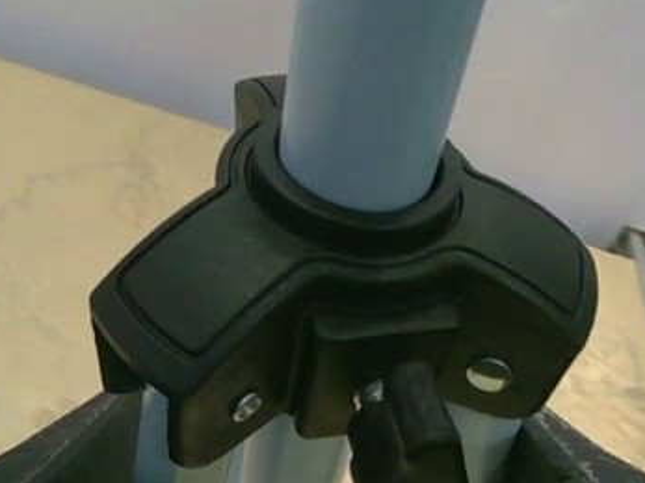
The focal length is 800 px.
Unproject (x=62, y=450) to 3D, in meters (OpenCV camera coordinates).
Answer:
(-0.034, 0.028, 0.106)

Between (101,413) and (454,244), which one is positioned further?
(101,413)

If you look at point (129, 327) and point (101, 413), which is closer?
point (129, 327)

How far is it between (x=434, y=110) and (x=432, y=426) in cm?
3.7

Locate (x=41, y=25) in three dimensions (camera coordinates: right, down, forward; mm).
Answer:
(-208, -160, 608)

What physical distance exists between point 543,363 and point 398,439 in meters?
0.026

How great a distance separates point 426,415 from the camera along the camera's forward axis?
0.088 m

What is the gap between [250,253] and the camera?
9.7 centimetres

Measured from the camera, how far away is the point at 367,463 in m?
0.091

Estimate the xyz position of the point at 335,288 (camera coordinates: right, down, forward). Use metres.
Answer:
(0.002, 0.006, 0.096)

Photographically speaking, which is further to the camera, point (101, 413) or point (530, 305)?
point (101, 413)

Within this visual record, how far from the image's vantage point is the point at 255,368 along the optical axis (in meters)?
0.096

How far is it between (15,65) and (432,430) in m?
0.590

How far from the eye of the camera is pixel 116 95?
0.640m

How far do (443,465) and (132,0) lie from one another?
1.833 feet

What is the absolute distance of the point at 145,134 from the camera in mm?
596

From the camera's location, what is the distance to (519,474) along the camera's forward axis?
11.6 centimetres

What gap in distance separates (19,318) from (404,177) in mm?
406

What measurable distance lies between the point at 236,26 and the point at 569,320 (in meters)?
0.530

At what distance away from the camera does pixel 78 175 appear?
0.548 m

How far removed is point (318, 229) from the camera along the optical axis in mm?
98
